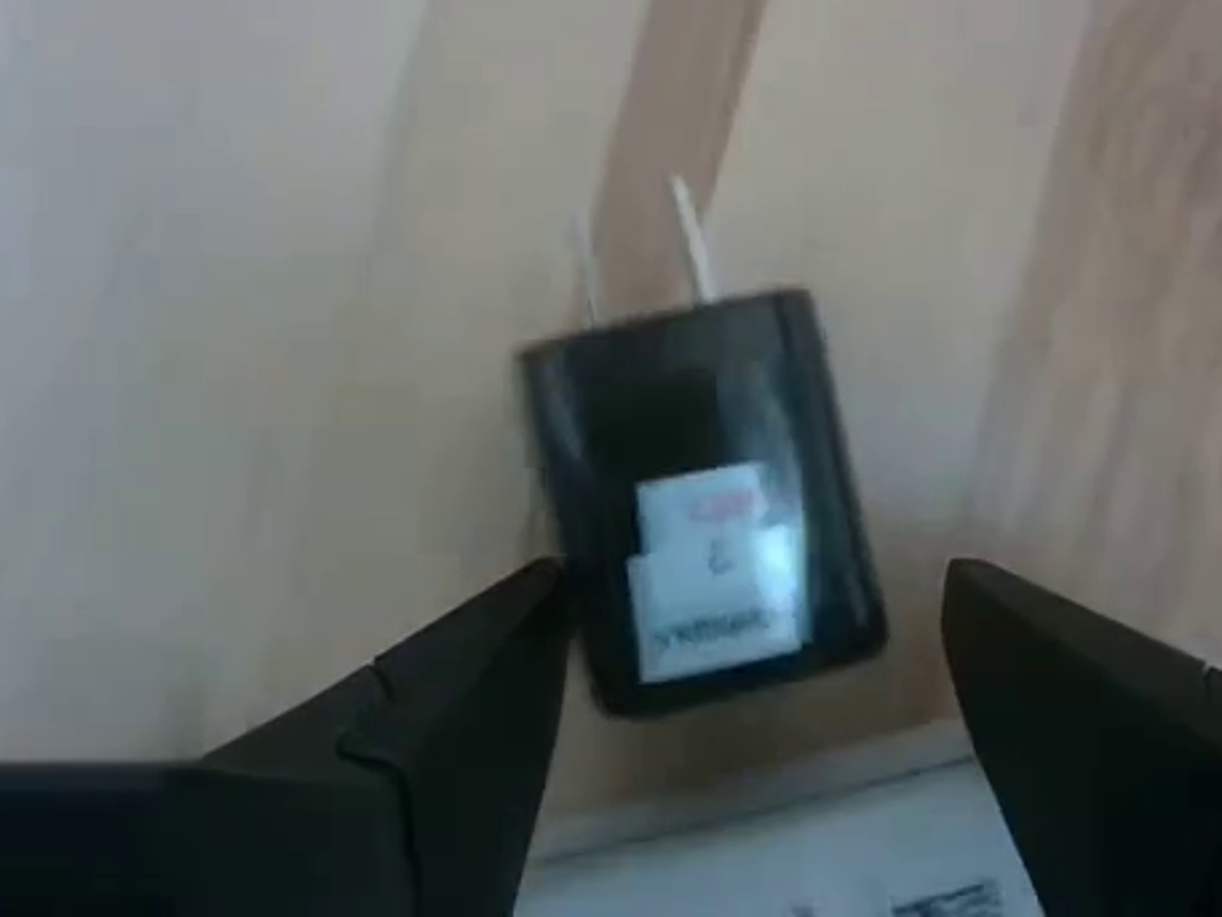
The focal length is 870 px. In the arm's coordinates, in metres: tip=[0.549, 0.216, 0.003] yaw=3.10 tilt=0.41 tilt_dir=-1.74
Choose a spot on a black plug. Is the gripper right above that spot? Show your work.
Black plug: pixel (701, 528)
Going straight down, the gripper lands at: (761, 588)
Error right in the image ~ -0.009 m
Error up in the image ~ 0.010 m
Image right, in the arm's axes = (cos(yaw), sin(yaw)) = (cos(3.10), sin(3.10)) = (-0.999, 0.042)
Image up, in the arm's axes = (-sin(yaw), cos(yaw)) = (-0.042, -0.999)
Move = error right * image right + error up * image up = -0.009 * (-0.999, 0.042) + 0.010 * (-0.042, -0.999) = (0.009, -0.010) m
Target = tip + move = (0.549, 0.216) + (0.009, -0.010) = (0.558, 0.206) m
Length of the move = sqrt(0.009**2 + (-0.010)**2) = 0.013 m
Lined up (within 0.02 m)? 0.013 < 0.02, so yes
